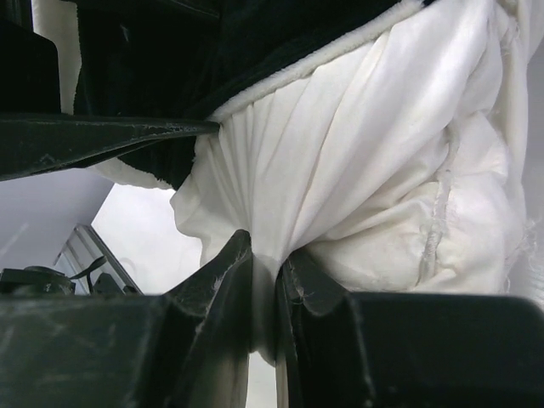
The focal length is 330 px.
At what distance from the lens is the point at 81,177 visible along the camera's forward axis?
2.062 ft

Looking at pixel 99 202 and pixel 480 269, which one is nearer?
pixel 480 269

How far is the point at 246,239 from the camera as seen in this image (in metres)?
0.118

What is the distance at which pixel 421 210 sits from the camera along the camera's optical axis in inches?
5.17

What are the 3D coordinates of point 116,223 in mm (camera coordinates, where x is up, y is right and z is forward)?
(-35, -259, 562)

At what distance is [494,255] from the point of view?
0.129 metres

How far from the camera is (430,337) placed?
0.104 feet

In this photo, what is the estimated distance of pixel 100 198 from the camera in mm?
665

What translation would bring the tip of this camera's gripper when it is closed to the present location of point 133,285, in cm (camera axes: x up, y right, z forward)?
(-9.7, -18.8, 31.8)

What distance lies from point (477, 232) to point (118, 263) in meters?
0.511

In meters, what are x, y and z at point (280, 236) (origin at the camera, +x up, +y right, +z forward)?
(-0.012, 0.004, 0.120)

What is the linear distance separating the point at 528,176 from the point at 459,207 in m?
0.125

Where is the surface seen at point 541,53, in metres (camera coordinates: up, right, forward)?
(0.108, 0.198, 0.239)

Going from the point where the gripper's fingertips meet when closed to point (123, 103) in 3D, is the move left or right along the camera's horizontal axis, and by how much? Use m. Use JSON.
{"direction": "left", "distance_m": 0.066}

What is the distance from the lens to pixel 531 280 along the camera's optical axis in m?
0.199

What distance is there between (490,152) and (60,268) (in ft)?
2.314

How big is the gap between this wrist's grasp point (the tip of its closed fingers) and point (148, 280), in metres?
0.349

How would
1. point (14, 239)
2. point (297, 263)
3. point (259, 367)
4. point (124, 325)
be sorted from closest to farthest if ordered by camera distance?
point (124, 325), point (297, 263), point (259, 367), point (14, 239)

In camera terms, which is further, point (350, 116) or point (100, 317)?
point (350, 116)

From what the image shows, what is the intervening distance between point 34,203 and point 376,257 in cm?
65.3

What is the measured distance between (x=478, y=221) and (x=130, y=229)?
1.631ft

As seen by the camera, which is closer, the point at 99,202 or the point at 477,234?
the point at 477,234

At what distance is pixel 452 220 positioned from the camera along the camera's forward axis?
130 millimetres

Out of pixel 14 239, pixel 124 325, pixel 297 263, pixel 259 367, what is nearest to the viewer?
pixel 124 325

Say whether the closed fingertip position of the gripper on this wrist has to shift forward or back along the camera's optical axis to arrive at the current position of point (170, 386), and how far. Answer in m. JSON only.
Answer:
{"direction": "back", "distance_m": 0.114}

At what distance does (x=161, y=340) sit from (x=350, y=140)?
0.104m

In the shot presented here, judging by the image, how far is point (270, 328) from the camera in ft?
0.359
